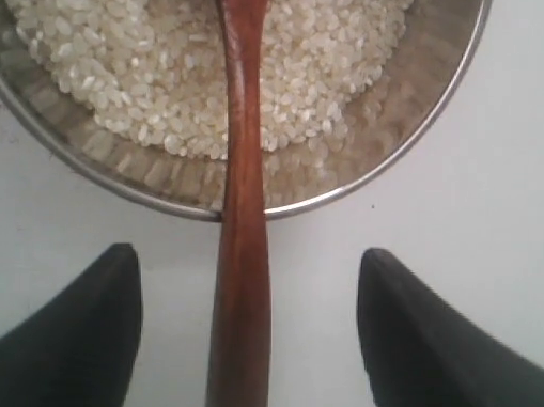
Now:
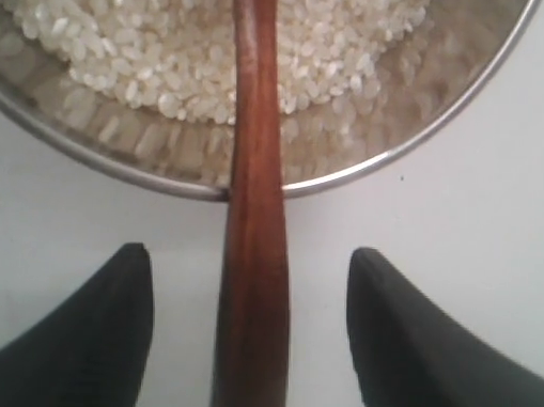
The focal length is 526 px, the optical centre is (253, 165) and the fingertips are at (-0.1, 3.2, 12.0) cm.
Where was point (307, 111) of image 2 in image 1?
[286, 149]
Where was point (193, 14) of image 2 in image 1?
[194, 72]
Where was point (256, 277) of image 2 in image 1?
[244, 281]
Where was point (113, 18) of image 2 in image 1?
[130, 76]
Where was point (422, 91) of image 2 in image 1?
[384, 130]
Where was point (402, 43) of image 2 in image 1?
[364, 94]
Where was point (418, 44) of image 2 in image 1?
[377, 95]
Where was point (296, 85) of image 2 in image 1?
[277, 128]
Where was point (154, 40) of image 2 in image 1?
[162, 92]
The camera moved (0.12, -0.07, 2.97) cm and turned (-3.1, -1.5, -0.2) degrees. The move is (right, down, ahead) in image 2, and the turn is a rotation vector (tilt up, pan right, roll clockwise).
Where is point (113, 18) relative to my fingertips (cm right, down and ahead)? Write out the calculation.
Match in image 1: (130, 76)
Lens distortion: small
Without the rotation = (130, 76) rotated by (3.1, 1.5, 0.2) degrees = (144, 47)
Parallax in x = 144 − 113 = 31 px
Pixels from centre = 144 − 253 = -109 px
Depth = (focal length × move right − pixels from centre × move ahead) / parallax = (526 × 0.12 − (-109) × 2.97) / 31 = (63.12 − (-323.73)) / 31 = 386.85 / 31 = 12.5 cm
Right of the camera = (x − centre x) × depth / focal length = (113 − 253) × 12.5 / 526 = -3.3 cm
Down from the camera = (y − centre y) × depth / focal length = (18 − 165) × 12.5 / 526 = -3.5 cm
From the fingertips = (right, down, depth) − fingertips = (-3.3, -3.5, 12.5) − (-0.1, 3.2, 12.0) = (-3.2, -6.7, 0.5) cm
Is that point where the fingertips would close? no
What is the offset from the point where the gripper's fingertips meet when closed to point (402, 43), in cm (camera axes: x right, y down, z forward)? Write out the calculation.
Match in image 1: (364, 94)
Lens distortion: small
Without the rotation = (364, 94) rotated by (3.1, 1.5, 0.2) degrees = (380, 65)
Parallax in x = 380 − 402 = -22 px
Pixels from centre = 380 − 253 = 127 px
Depth = (focal length × move right − pixels from centre × move ahead) / parallax = (526 × 0.12 − 127 × 2.97) / (-22) = (63.12 − 377.19) / (-22) = -314.07 / (-22) = 14.3 cm
Right of the camera = (x − centre x) × depth / focal length = (402 − 253) × 14.3 / 526 = 4.1 cm
Down from the camera = (y − centre y) × depth / focal length = (43 − 165) × 14.3 / 526 = -3.3 cm
From the fingertips = (right, down, depth) − fingertips = (4.1, -3.3, 14.3) − (-0.1, 3.2, 12.0) = (4.2, -6.5, 2.3) cm
Is that point where the fingertips would close? no
